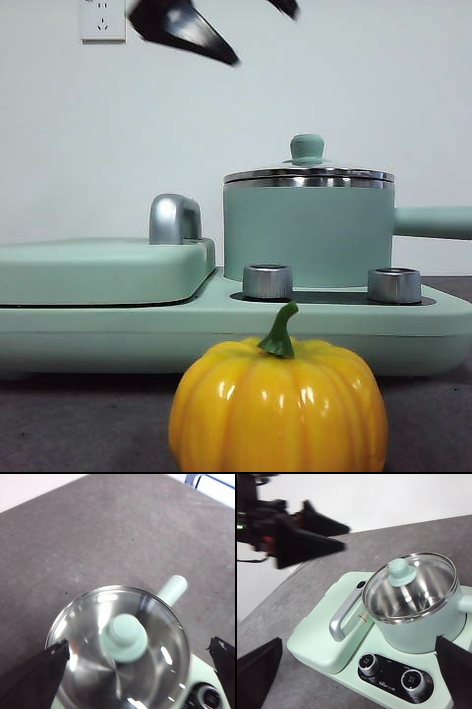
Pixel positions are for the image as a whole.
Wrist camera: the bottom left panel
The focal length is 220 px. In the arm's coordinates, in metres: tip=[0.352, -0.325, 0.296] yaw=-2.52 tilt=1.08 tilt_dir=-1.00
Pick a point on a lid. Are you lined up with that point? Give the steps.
Lid: pixel (121, 645)
Where the gripper would land if it went straight down: (129, 704)
Offset right in the picture ≈ -0.011 m
Offset up in the picture ≈ 0.045 m
Picture right, in the arm's axes = (cos(yaw), sin(yaw)) = (cos(-2.52), sin(-2.52)) = (-0.813, -0.582)
Picture up, in the arm's axes = (-sin(yaw), cos(yaw)) = (0.582, -0.813)
Move = offset right · picture right + offset up · picture up = -0.011 · (-0.813, -0.582) + 0.045 · (0.582, -0.813) = (0.035, -0.030) m
Goal = tip + move = (0.352, -0.325) + (0.035, -0.030) = (0.387, -0.355) m
Length of the move = √(0.035² + (-0.030)²) = 0.046 m
Lined up (within 0.02 m)? 0.046 ≥ 0.02, so no
